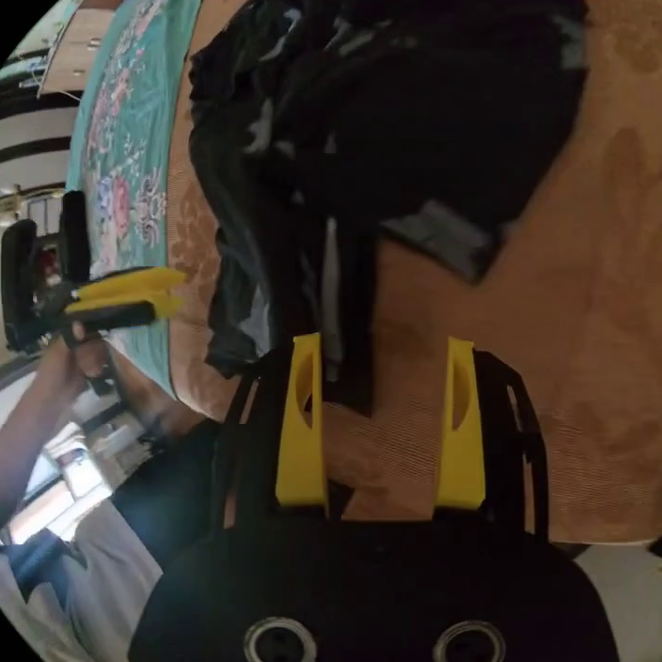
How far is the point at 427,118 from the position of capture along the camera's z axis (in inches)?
5.53

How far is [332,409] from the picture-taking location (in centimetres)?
25.8

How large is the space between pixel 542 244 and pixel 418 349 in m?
0.12

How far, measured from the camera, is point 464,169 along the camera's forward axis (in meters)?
0.14

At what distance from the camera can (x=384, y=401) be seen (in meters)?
0.23

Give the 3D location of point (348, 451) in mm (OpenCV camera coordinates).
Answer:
(16, 126, 258)

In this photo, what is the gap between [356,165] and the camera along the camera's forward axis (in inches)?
6.99

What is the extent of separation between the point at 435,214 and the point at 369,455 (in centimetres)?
22.6

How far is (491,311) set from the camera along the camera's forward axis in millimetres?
167

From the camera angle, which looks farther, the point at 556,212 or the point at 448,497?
the point at 556,212

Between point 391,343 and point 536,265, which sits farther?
point 391,343

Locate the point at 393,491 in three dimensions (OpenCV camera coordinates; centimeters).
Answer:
(6.2, 16.9, 24.2)

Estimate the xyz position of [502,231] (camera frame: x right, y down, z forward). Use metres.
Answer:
(0.114, -0.070, 0.148)

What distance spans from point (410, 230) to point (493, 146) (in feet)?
0.28

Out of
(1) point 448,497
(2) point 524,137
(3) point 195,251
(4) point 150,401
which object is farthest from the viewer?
(4) point 150,401

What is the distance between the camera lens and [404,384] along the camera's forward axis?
215mm

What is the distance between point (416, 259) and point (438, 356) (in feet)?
0.26

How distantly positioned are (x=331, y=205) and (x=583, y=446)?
0.30 metres

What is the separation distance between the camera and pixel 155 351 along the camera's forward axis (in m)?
0.42

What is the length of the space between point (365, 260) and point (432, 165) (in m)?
0.09

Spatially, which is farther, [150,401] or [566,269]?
[150,401]

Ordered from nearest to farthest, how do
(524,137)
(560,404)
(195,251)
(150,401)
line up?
(524,137) → (560,404) → (195,251) → (150,401)

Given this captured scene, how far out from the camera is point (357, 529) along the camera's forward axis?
0.05 metres
